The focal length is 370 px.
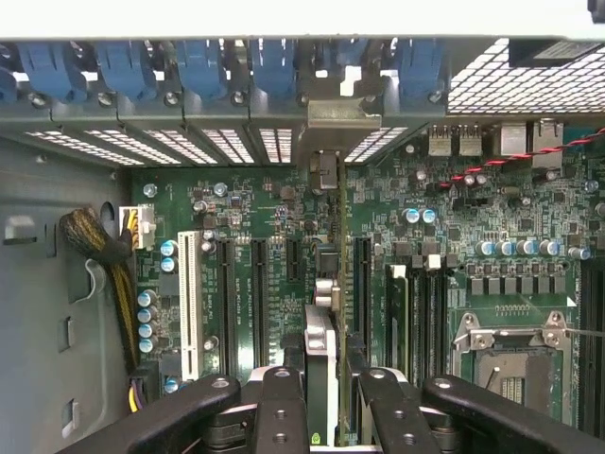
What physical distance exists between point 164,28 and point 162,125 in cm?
5.2

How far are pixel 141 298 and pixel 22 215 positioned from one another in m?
0.09

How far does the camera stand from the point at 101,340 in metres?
0.20

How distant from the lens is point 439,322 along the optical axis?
226mm

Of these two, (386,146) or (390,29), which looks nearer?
(390,29)

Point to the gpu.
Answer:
(322, 312)

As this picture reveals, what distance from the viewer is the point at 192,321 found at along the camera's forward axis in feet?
0.70

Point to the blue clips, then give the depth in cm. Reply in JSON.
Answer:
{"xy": [202, 66], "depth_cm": 9.9}

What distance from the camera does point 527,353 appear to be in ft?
0.75

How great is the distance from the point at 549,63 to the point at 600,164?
179 mm

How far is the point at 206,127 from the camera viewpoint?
125 millimetres

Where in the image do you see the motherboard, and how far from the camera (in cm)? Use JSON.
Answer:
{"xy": [275, 285], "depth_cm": 22.6}

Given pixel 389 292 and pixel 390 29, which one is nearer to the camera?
pixel 390 29

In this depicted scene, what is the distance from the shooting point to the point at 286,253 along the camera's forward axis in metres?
0.22

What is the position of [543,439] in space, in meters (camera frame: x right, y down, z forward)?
(0.051, 0.044, 0.078)

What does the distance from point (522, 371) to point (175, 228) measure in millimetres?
232

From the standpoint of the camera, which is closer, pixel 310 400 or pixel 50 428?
pixel 310 400

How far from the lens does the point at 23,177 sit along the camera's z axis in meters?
0.14

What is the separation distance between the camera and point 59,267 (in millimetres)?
161

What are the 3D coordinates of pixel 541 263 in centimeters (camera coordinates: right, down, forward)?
(15.0, 2.0, 23.0)
